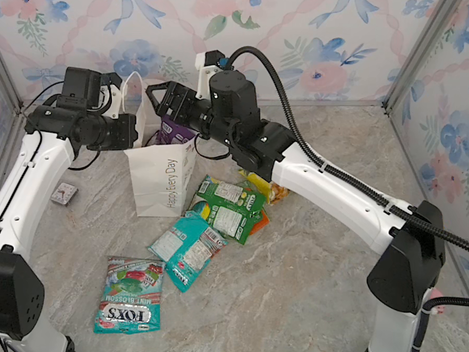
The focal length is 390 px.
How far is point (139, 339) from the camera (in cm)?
80.7
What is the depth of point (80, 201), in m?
1.014
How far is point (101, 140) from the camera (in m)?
0.695
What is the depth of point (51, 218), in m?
0.979
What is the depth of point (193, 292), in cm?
87.0
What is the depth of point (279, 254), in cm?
92.4
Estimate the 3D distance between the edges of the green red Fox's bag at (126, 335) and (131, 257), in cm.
15.6
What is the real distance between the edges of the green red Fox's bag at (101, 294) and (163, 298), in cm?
13.4
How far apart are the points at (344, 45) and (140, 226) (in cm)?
75.8
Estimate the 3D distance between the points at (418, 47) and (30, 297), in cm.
113.9
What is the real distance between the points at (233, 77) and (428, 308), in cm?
42.3
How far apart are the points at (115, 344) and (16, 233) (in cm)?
46.3
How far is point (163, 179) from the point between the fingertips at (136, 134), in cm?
11.4
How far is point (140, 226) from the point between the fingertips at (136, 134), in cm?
26.1
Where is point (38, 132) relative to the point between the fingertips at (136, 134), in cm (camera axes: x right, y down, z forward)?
-10.6, 0.4, -27.9
